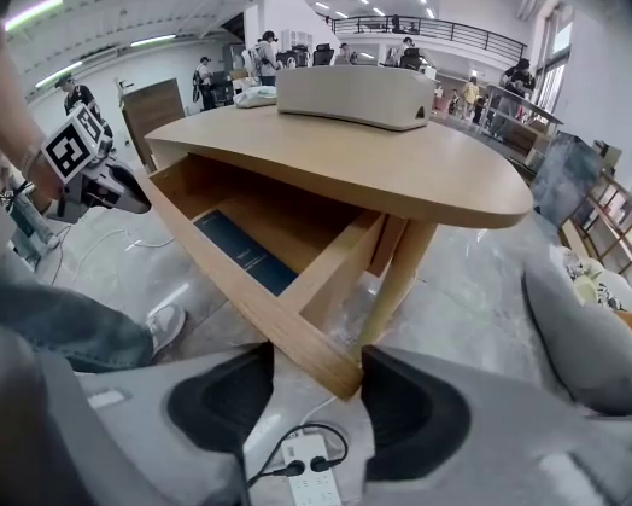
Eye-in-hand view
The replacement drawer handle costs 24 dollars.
how far between point (344,168) and point (343,133)
(Unit: centimeters) Number only.
10.9
Based on this photo, what's the distance between point (193,203) and point (177,190) (centimeters)? Number only.
10.6
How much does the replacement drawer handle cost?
24 dollars
So how far is point (428,268) from the white box at (351,94) (centimeters)? Number only.
64.1
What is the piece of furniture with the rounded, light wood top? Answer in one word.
Table
Check whether the distance from the camera to point (428,268) exceeds 30 cm.
Yes
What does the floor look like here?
The floor is grey and shiny, with light reflecting off it.
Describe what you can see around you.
A light wooden table with an open drawer stands in front of my gripper, with a pale box on its top and a flat dark blue item inside the drawer. Someone at the left holds a device with black-and-white square markers on it. Several people are in the large, bright room behind, which has an upper level with a railing.
